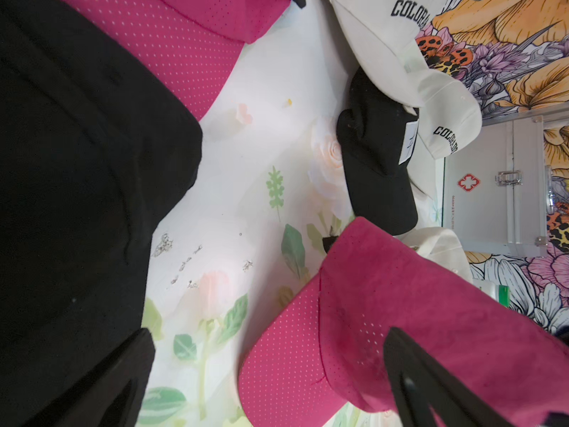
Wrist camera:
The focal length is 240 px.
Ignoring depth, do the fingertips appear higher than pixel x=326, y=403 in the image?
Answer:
yes
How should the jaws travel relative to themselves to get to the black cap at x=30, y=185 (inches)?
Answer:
4.4 inches to the left / 1.8 inches up / 1.6 inches forward
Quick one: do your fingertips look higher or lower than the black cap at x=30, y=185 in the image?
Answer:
lower
